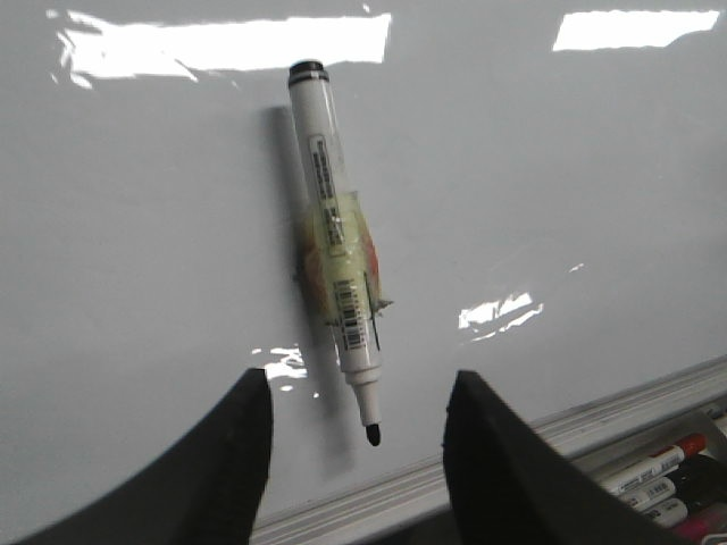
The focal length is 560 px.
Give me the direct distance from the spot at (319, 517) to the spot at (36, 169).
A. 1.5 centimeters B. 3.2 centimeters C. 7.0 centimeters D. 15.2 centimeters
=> D. 15.2 centimeters
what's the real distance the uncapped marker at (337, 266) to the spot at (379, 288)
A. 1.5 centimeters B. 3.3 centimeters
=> B. 3.3 centimeters
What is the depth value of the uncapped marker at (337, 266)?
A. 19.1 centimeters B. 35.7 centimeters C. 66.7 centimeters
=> A. 19.1 centimeters
